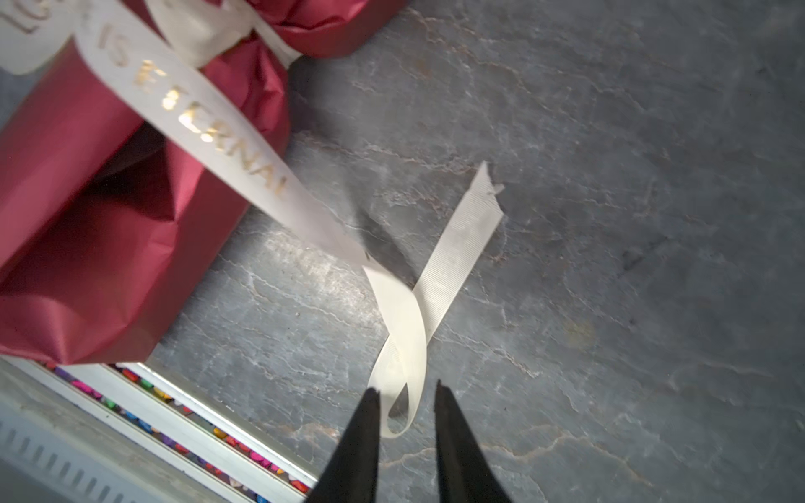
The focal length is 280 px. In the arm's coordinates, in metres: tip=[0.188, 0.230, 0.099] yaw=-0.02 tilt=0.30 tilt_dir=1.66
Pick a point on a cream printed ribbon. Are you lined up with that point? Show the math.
Cream printed ribbon: pixel (152, 77)
Where the gripper would land: (408, 303)
Offset right in the image ~ -0.067 m
Offset up in the image ~ 0.094 m
Image right, in the arm's axes = (cos(yaw), sin(yaw)) = (cos(-0.02), sin(-0.02)) = (1.000, -0.020)
Image up, in the arm's axes = (-sin(yaw), cos(yaw)) = (0.020, 1.000)
Move = offset right * image right + offset up * image up = -0.067 * (1.000, -0.020) + 0.094 * (0.020, 1.000) = (-0.065, 0.095) m
New position = tip + move = (0.188, 0.230) + (-0.065, 0.095) = (0.123, 0.325) m
Length of the move = sqrt((-0.065)**2 + 0.095**2) = 0.115 m
Lined up (within 0.02 m)? 0.115 >= 0.02, so no
